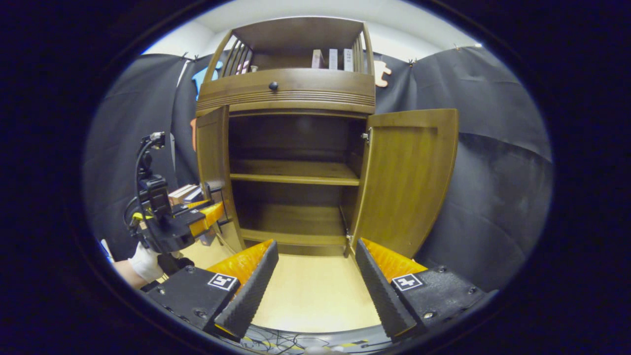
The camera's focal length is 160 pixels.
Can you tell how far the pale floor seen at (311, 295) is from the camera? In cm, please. 40.0cm.
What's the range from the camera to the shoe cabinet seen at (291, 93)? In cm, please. 37.4cm.
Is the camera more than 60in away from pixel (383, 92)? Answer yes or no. No.
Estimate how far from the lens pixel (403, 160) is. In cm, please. 27.3cm.
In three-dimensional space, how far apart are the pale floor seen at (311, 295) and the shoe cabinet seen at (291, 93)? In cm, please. 72.6cm.
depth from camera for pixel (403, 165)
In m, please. 0.271m.
